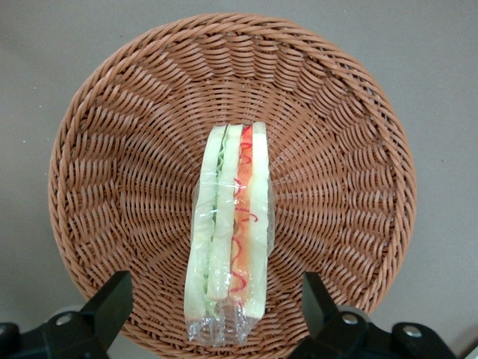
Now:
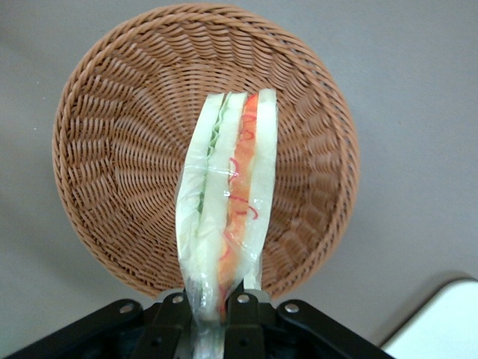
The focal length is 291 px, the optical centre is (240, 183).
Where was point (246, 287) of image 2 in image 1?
moved
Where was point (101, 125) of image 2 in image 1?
[111, 143]
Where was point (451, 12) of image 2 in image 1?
out of view
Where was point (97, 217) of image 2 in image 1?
[95, 252]
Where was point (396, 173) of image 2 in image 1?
[436, 215]
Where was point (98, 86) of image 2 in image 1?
[115, 98]
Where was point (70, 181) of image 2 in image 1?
[68, 208]
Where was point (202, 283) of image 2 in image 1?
moved
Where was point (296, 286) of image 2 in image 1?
hidden
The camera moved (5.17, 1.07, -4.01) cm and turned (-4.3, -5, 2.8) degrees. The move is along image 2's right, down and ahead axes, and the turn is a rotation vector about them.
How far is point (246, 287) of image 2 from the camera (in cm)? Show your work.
In image 1: it moved, so can't triangulate
Depth by eye: about 13.1 cm
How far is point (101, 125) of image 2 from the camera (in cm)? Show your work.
In image 1: (111, 143)
Lens distortion: small
Corrected for the turn = (111, 143) rotated by (4.3, 5, -2.8) degrees = (137, 128)
Shift in x = 137 - 101 = 36 px
Pixels from centre = 137 - 240 = -103 px
Depth = (focal length * move right - pixels from centre * move ahead) / shift = (291 * 5.17 - (-103) * (-4.01)) / 36 = (1504.47 - 413.03) / 36 = 1091.44 / 36 = 30.3 cm
